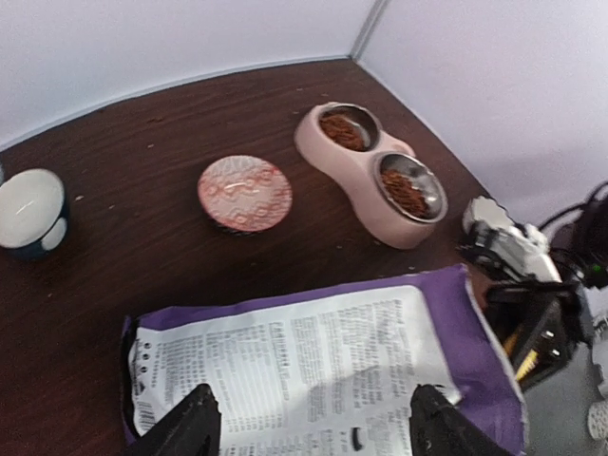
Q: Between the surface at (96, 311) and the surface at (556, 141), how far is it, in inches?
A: 35.1
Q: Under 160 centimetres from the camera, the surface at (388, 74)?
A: yes
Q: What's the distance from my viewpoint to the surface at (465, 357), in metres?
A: 0.194
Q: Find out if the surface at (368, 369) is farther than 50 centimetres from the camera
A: no
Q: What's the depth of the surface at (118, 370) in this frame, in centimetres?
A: 28.4
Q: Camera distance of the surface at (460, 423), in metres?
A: 0.066
